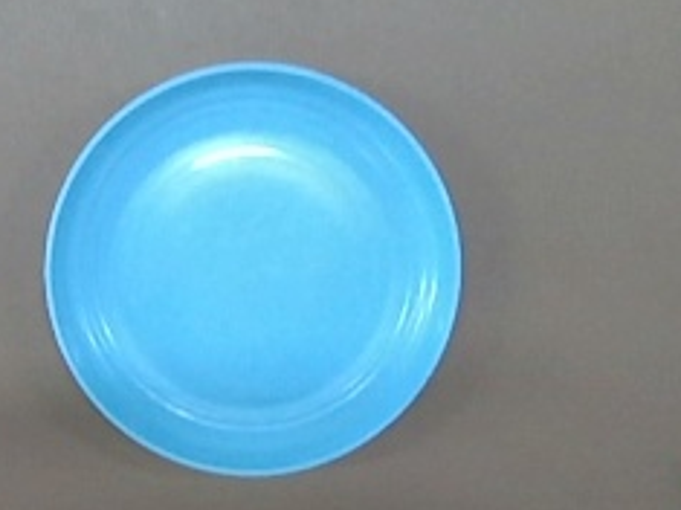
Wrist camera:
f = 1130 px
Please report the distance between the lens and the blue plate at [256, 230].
The depth is 55.1 cm.
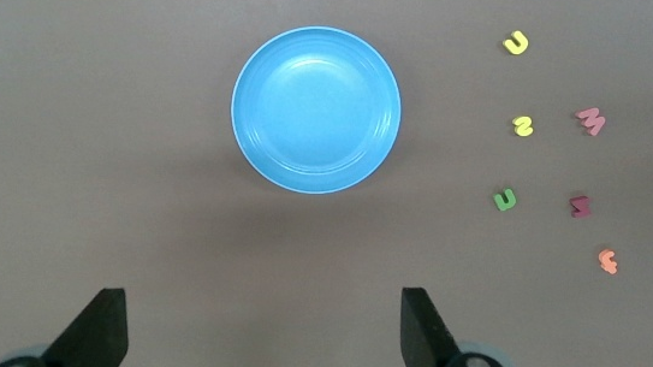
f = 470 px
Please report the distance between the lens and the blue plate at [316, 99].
The depth is 56.3 cm.
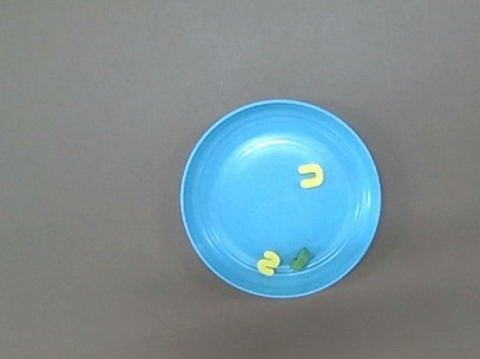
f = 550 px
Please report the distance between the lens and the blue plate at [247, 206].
The depth is 55.8 cm.
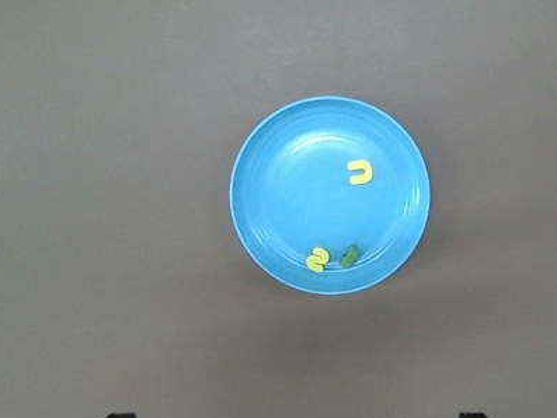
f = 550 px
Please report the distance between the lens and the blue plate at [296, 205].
The depth is 55.8 cm.
